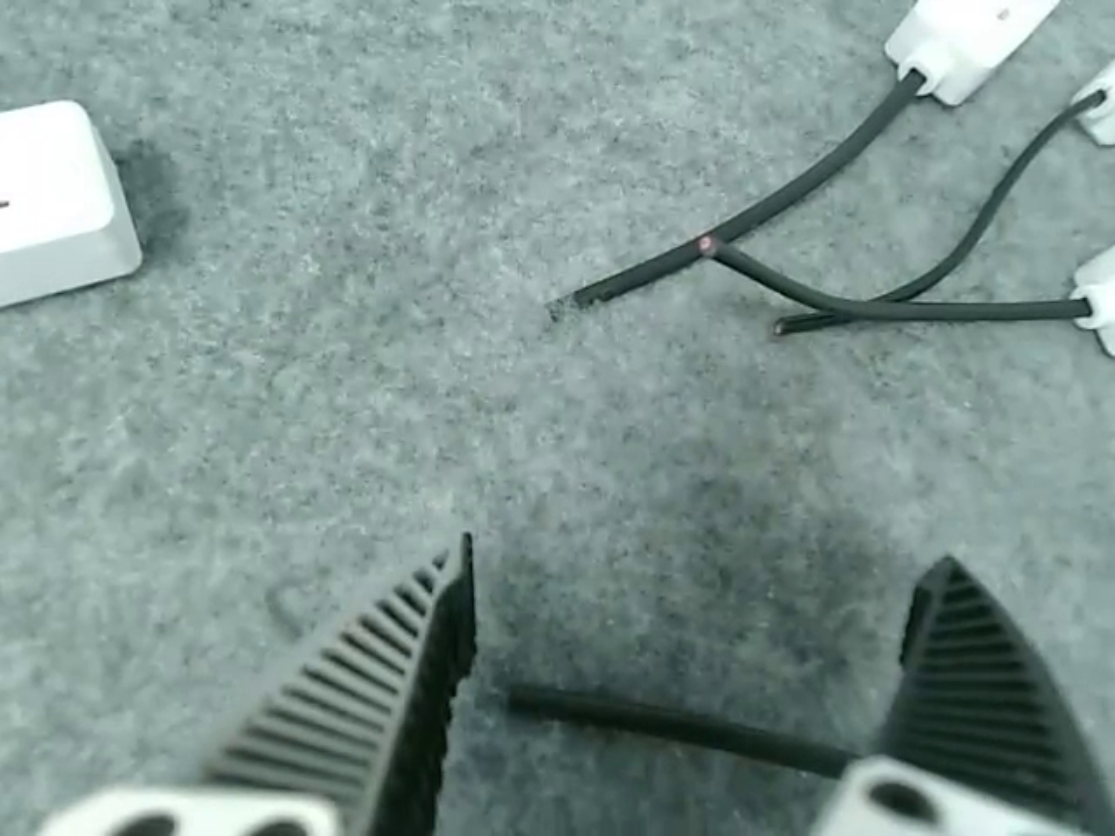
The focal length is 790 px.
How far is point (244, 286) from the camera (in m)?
0.138
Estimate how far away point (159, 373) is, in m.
0.131
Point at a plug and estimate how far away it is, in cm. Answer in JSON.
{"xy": [67, 234], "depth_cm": 11.9}
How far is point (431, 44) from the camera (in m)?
0.159
